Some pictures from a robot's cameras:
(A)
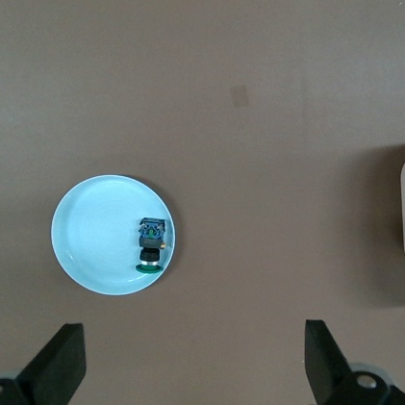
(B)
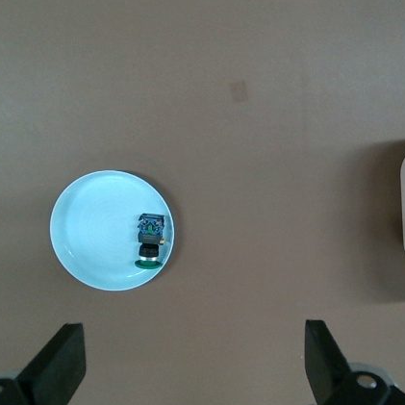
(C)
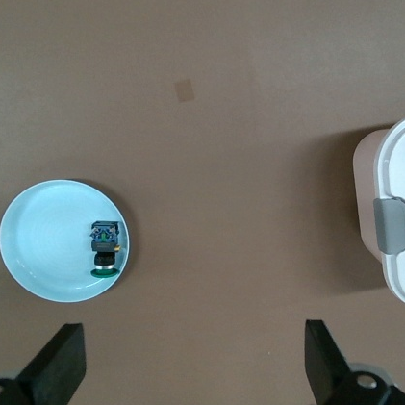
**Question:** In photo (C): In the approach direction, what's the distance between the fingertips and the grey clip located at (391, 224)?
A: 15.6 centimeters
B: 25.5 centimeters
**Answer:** B

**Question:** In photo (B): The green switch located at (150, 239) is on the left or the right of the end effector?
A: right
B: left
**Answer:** B

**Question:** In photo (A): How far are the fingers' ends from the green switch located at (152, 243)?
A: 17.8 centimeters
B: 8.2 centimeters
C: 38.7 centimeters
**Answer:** C

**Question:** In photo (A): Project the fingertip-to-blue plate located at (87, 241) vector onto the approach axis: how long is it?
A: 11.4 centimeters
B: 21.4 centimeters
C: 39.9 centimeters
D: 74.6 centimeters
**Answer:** C

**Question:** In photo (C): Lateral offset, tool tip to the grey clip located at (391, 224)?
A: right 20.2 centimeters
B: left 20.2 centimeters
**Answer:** A

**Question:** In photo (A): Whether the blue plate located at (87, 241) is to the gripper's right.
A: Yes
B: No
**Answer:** B

